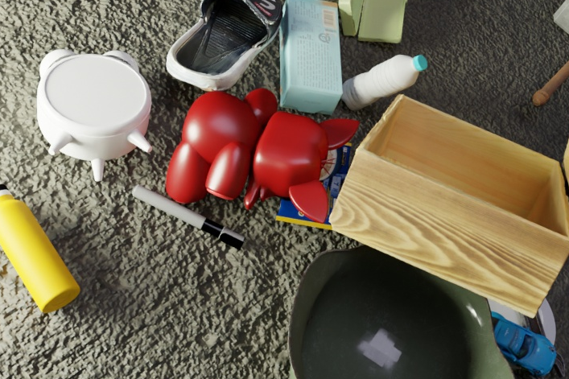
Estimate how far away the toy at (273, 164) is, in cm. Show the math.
Opposite edges: (171, 155), (328, 208)
True size across the view ≈ 19.3 cm
Size in pixels = √((328 - 171)² + (208 - 155)²) = 166 px
Focal length ≈ 740 px
Distance from the camera = focal length × true size / size in pixels = 740 × 19.3 / 166 = 86.0 cm
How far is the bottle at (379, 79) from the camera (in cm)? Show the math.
Opposite edges: (342, 100), (426, 59)
True size across the view ≈ 12.4 cm
Size in pixels = √((426 - 342)² + (100 - 59)²) = 93 px
Distance from the camera = focal length × true size / size in pixels = 740 × 12.4 / 93 = 98.7 cm
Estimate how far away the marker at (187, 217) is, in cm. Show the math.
Opposite edges: (133, 188), (243, 244)
True size across the view ≈ 14.4 cm
Size in pixels = √((243 - 133)² + (244 - 188)²) = 123 px
Distance from the camera = focal length × true size / size in pixels = 740 × 14.4 / 123 = 86.6 cm
